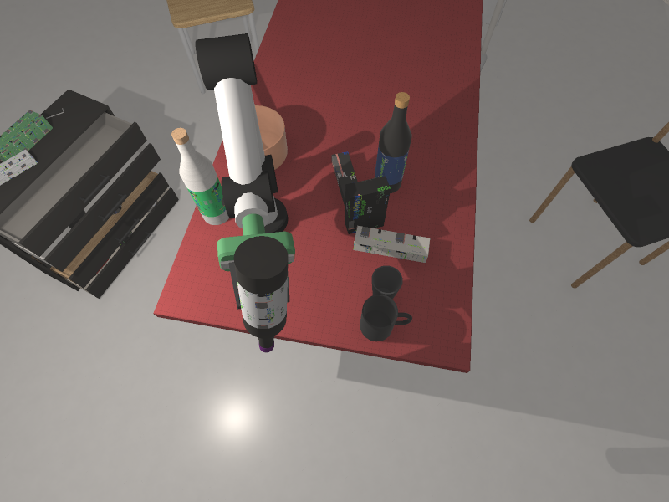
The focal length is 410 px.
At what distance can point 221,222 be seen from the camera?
42.97 inches

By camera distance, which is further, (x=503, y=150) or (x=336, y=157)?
(x=503, y=150)

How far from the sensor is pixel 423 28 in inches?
57.23

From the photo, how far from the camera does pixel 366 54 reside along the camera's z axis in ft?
4.574

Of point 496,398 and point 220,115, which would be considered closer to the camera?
point 220,115

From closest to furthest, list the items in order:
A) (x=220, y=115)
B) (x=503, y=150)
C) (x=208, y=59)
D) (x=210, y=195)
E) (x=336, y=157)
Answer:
(x=208, y=59), (x=220, y=115), (x=210, y=195), (x=336, y=157), (x=503, y=150)

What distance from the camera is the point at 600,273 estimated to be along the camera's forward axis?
199.4 cm

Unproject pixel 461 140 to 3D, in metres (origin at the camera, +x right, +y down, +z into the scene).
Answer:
(0.373, -0.323, 1.220)

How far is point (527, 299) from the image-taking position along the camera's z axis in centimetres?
193.5

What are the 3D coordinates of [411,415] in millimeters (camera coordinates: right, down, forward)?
(315, 677, 1709)

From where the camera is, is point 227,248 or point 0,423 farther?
point 0,423

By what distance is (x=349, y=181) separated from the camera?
3.646ft

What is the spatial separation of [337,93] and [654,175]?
136.1 cm

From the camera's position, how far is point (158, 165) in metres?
2.312

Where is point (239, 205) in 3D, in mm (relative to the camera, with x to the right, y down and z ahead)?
(-185, -89, 809)

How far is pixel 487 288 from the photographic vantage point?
77.27 inches

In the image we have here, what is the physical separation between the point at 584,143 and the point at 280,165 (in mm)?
2001

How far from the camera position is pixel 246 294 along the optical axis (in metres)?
0.609

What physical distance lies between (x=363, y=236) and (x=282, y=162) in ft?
1.127

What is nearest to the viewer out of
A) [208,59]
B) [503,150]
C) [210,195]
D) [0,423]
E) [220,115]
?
[208,59]

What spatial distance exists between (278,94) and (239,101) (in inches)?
22.95

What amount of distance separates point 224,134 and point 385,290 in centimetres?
50.6

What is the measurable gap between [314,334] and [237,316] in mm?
186
